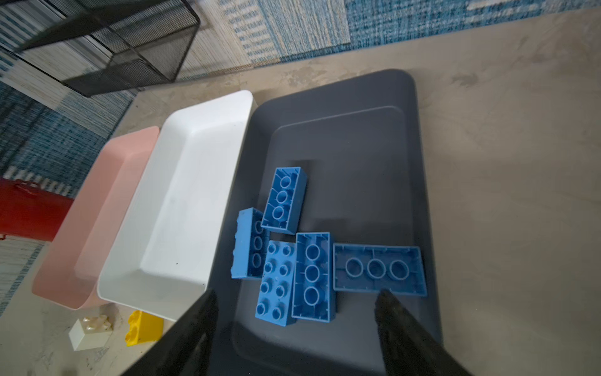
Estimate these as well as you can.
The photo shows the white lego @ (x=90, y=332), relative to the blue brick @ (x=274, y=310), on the left.
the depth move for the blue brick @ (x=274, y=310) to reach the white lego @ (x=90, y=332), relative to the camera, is farther
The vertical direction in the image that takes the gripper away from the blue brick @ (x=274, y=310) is up.
